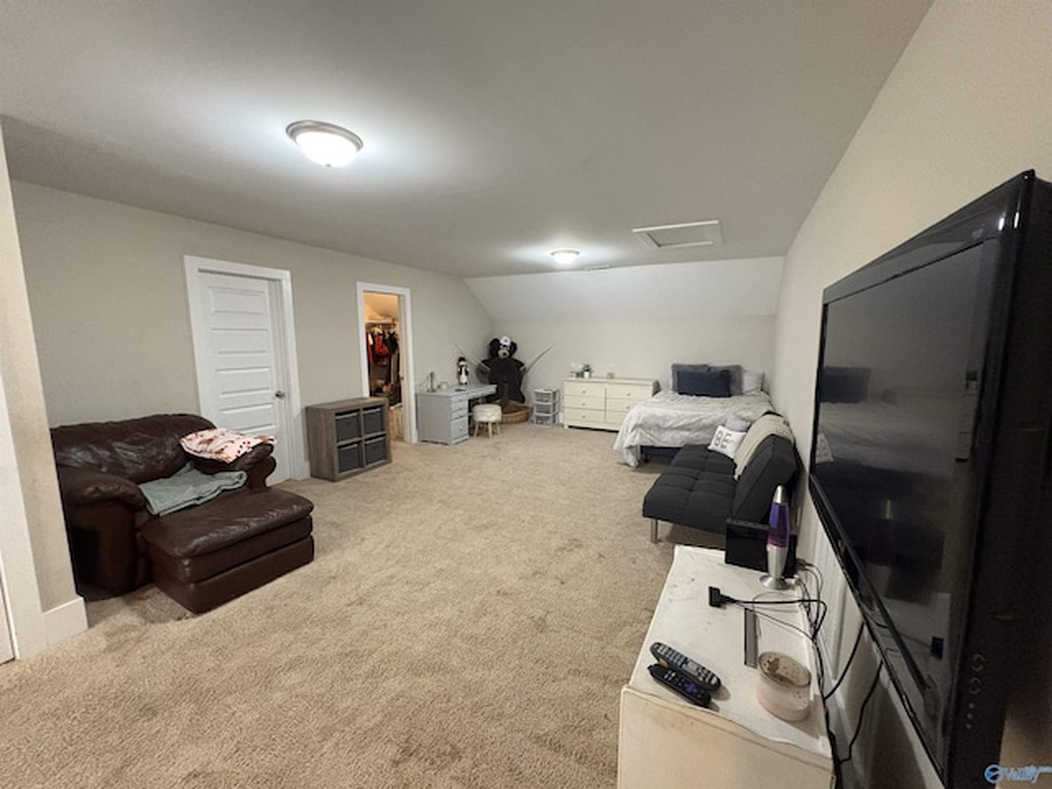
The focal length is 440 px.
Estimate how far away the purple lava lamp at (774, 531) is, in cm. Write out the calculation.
Edges: (777, 486), (773, 589)
Physical span ≈ 35.8 cm
Span in pixels = √((777 − 773)² + (589 − 486)²) = 103 px
Distance from the camera = focal length × physical span / span in pixels = 440 × 35.8 / 103 = 152.9 cm
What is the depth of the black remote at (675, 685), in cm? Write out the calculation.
Edges: (649, 665), (710, 705)
Physical span ≈ 18.1 cm
Span in pixels = √((710 − 649)² + (705 − 665)²) = 73 px
Distance from the camera = focal length × physical span / span in pixels = 440 × 18.1 / 73 = 109.1 cm
